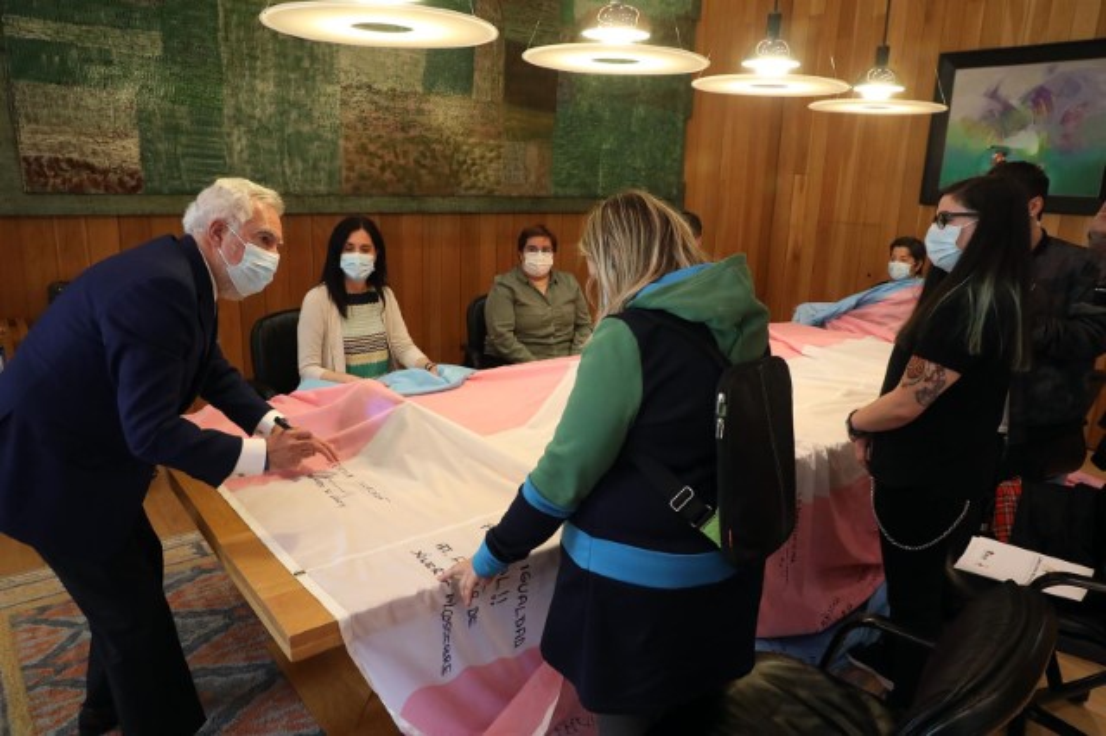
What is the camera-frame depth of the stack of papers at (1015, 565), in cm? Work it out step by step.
Opposite edges: (959, 556), (1087, 591)
Actual size across the line of sight ≈ 35.1 cm
Apparent size = sqrt((1087 - 959)^2 + (591 - 556)^2) = 133 px
Focal length ≈ 750 px
Depth = focal length * actual size / apparent size = 750 * 35.1 / 133 = 197.9 cm
